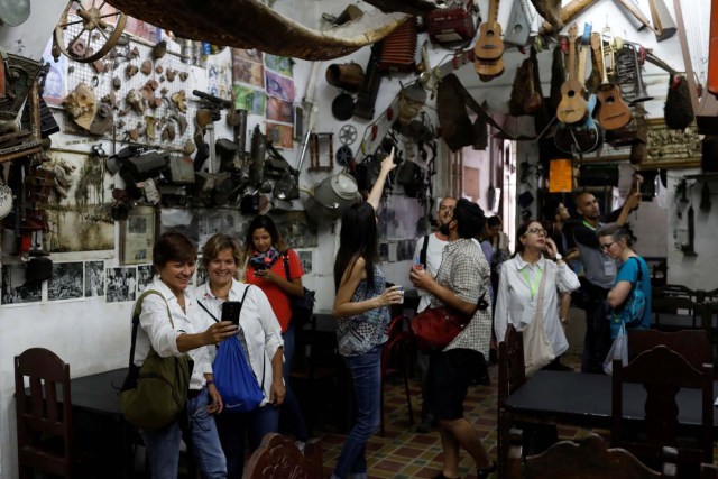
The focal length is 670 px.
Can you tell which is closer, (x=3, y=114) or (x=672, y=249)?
(x=3, y=114)

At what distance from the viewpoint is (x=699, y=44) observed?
3787mm

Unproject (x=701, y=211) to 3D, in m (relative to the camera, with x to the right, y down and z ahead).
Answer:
(4.04, -0.33, 7.94)

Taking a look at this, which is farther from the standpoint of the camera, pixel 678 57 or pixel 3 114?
pixel 678 57

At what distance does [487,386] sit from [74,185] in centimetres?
439

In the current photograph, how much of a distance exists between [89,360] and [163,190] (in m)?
1.21

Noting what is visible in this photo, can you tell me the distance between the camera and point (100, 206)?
13.9 feet

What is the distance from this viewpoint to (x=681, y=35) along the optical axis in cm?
236

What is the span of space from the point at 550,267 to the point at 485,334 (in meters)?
1.02

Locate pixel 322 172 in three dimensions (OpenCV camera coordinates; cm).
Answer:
(-34, -63, 633)

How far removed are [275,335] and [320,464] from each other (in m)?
1.45

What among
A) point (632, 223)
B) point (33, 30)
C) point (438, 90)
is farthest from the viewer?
point (632, 223)

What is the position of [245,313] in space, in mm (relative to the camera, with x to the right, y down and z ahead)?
(-556, 362, 3287)

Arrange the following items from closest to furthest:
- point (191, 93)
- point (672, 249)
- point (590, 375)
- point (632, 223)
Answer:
point (590, 375)
point (191, 93)
point (672, 249)
point (632, 223)

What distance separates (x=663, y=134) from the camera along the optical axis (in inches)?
316

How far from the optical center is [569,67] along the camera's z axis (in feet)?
18.6

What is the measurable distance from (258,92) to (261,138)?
45cm

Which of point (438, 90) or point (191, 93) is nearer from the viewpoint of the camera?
point (191, 93)

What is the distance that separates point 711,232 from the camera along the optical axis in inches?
311

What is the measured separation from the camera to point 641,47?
5.62 m

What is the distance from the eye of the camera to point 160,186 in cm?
456

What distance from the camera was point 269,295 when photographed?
4.55 meters

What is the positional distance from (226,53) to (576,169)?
20.0ft
